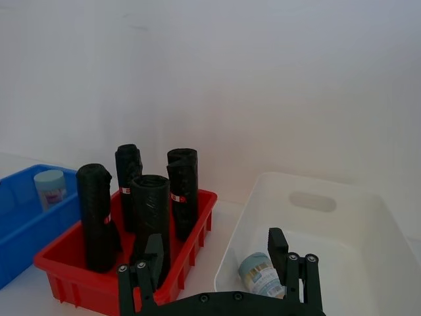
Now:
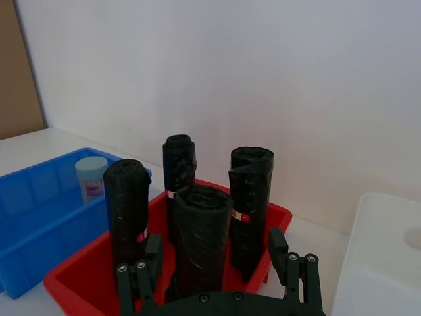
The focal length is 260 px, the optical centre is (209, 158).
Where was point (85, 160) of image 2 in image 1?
[42, 174]
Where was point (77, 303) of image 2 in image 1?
[66, 268]
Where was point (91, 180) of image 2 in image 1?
[51, 189]
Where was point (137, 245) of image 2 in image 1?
[105, 225]
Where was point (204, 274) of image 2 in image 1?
[156, 232]
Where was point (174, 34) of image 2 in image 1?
[113, 64]
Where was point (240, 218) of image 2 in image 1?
[178, 200]
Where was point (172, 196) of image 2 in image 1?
[125, 192]
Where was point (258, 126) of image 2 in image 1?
[187, 134]
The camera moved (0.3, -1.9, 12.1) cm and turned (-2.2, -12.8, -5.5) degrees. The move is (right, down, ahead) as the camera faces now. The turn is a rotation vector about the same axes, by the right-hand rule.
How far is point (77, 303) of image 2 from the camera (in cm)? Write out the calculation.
Match in image 1: (66, 268)
Lens distortion: small
Without the rotation = (66, 268) rotated by (2.2, 12.8, 5.5) degrees = (128, 237)
Parallax in y = 237 - 303 = -66 px
Pixels from centre = 237 - 158 = 79 px
Depth = (focal length * move down - pixels from centre * move ahead) / parallax = (260 * (-1.9) - 79 * 12.1) / (-66) = (-494 - 955.9) / (-66) = -1449.9 / (-66) = 22.0 cm
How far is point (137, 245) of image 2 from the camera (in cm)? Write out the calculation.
Match in image 1: (105, 225)
Lens distortion: small
Without the rotation = (105, 225) rotated by (2.2, 12.8, 5.5) degrees = (163, 204)
Parallax in y = 204 - 245 = -41 px
Pixels from centre = 204 - 158 = 46 px
Depth = (focal length * move down - pixels from centre * move ahead) / parallax = (260 * (-1.9) - 46 * 12.1) / (-41) = (-494 - 556.6) / (-41) = -1050.6 / (-41) = 25.6 cm
